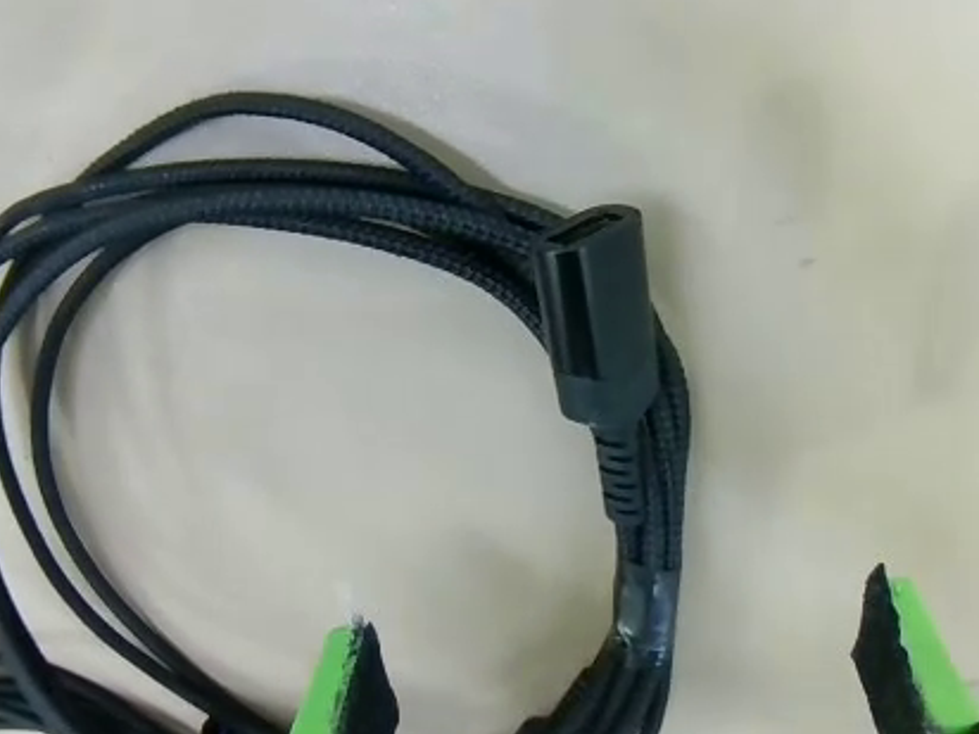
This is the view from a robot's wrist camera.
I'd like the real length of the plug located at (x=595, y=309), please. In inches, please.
Roughly 1.3 inches at its longest.
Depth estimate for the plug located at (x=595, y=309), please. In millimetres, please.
The camera is 121 millimetres from the plug located at (x=595, y=309).
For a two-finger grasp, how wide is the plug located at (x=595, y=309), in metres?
About 0.016 metres.
